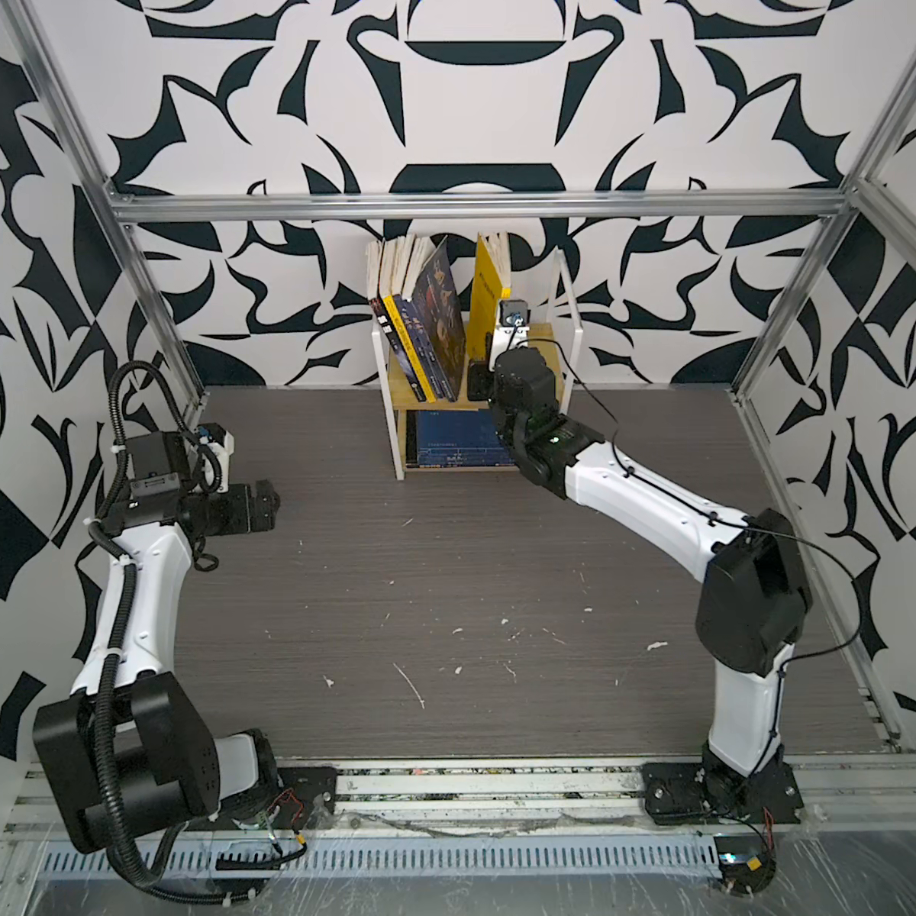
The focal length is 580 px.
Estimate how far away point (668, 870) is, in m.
0.71
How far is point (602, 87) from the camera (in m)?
0.83
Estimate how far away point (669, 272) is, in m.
1.09
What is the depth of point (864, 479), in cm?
93.0
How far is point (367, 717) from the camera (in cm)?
82.2
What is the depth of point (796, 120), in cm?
87.5
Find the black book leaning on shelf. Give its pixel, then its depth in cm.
(391, 333), 82.5 cm
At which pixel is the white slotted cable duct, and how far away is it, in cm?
(301, 856), 71.2 cm
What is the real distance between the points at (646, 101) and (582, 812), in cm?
99.6
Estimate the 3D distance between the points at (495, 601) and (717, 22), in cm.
88.3
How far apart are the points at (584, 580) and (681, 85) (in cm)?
76.3
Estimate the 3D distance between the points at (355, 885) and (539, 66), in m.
1.10
